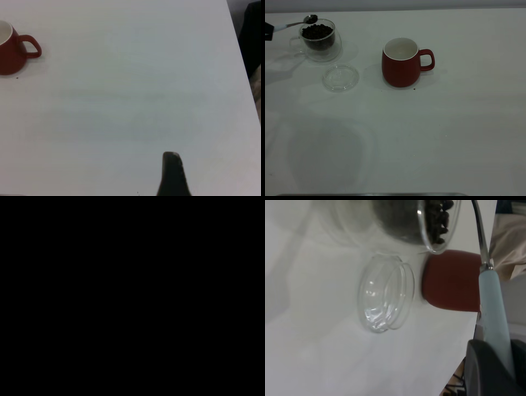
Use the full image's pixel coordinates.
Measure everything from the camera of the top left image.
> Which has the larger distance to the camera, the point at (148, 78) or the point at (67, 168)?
The point at (148, 78)
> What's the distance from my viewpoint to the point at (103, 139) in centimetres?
48.5 centimeters
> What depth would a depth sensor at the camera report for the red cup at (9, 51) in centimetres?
48.5 centimeters
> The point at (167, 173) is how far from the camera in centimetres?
10.4 centimeters
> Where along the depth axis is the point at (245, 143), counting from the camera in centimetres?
49.0 centimeters
